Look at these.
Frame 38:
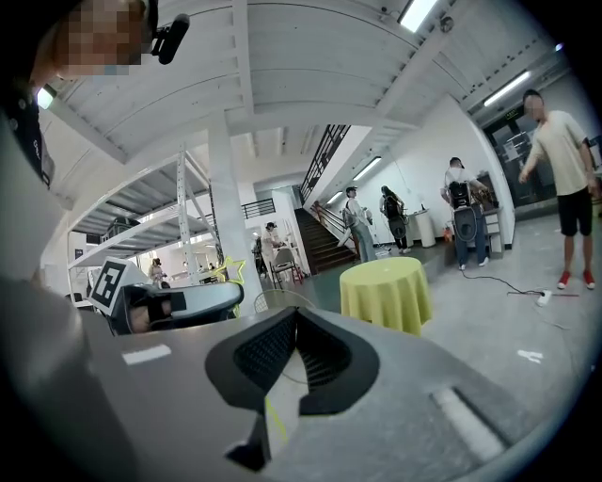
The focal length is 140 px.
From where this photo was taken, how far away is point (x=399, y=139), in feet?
~8.2 ft
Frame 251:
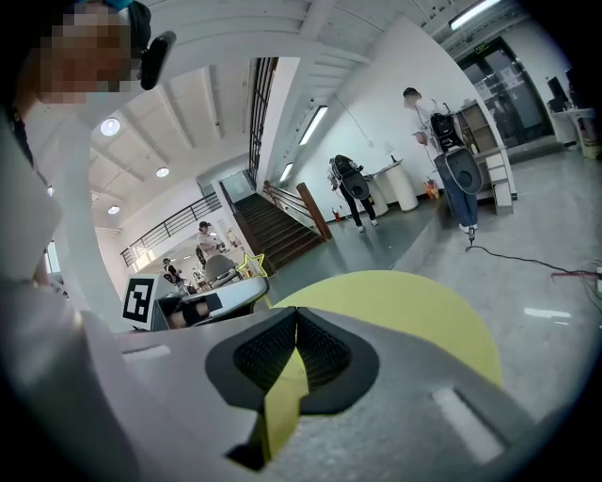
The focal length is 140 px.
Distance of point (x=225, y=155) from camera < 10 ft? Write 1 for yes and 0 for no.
0
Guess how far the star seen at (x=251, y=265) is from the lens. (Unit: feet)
~8.1 ft
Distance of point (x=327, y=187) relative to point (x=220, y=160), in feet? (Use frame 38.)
~12.4 ft
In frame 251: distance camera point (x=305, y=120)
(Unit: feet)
~8.4 ft
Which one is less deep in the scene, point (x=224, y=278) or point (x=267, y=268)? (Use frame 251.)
Point (x=224, y=278)
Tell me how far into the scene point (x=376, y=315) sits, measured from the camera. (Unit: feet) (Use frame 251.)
~0.8 ft
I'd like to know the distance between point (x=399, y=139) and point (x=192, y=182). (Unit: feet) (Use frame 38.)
~13.1 ft
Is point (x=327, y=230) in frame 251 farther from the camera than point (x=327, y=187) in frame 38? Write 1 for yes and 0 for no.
0
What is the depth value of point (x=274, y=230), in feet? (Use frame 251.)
~11.2 ft
